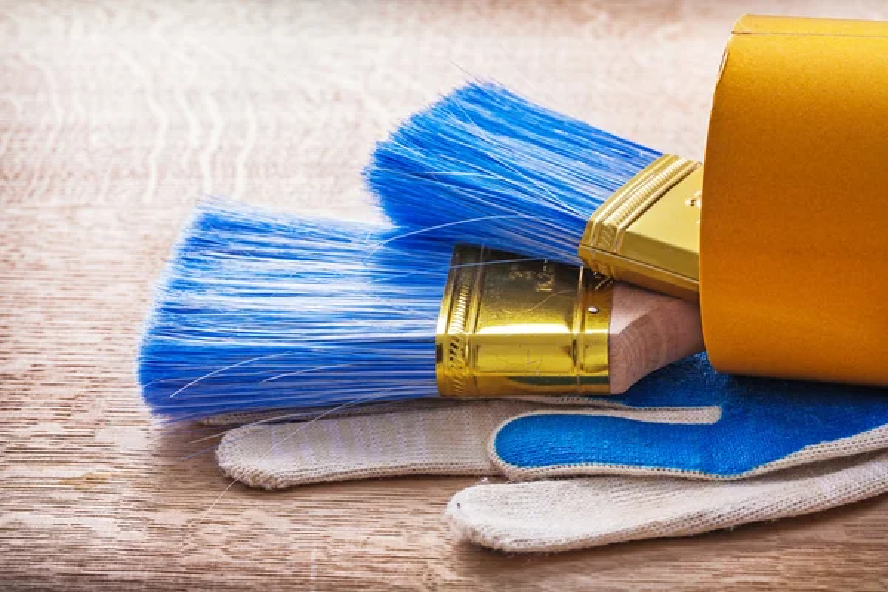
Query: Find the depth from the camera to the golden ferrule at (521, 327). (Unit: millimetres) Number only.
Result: 446
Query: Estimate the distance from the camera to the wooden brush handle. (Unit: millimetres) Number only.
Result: 449
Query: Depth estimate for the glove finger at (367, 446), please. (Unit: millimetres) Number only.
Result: 449
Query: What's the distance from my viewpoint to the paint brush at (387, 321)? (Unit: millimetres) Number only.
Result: 454
